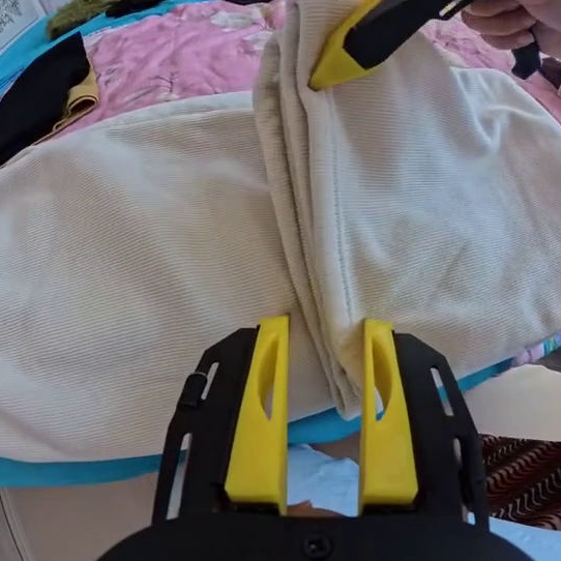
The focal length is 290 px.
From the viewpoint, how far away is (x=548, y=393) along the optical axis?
641 mm

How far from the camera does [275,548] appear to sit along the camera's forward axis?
1.58 inches

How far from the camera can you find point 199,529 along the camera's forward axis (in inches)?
1.75

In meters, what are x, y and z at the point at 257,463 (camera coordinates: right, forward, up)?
(-0.007, 0.064, -0.045)

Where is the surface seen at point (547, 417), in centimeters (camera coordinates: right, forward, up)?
(84.9, 60.4, -42.6)

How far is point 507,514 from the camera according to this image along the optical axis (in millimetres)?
210

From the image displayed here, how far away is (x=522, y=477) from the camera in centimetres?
26.7

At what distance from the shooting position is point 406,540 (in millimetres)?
37

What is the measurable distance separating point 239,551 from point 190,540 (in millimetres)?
10

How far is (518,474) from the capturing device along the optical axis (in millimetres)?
281

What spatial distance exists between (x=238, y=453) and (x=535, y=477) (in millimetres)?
476

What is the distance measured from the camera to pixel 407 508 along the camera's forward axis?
4.9 centimetres

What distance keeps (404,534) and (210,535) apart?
3.8 centimetres

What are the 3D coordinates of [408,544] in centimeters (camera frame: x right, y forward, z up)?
(2.2, 3.6, -4.9)

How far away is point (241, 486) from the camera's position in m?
0.058

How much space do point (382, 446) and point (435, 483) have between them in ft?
0.055
